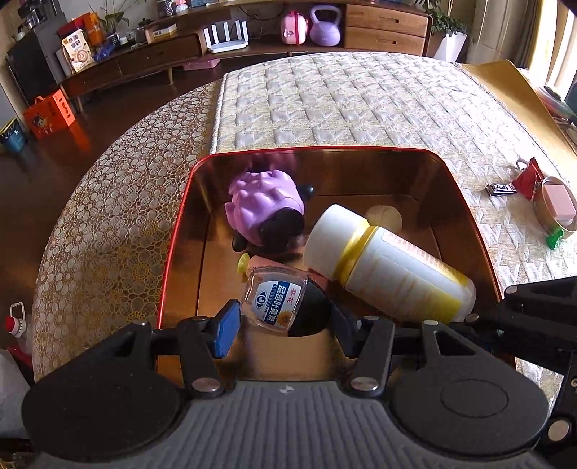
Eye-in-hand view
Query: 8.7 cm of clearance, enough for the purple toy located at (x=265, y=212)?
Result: yes
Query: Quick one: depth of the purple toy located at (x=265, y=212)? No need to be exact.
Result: It's roughly 17 cm from the lens.
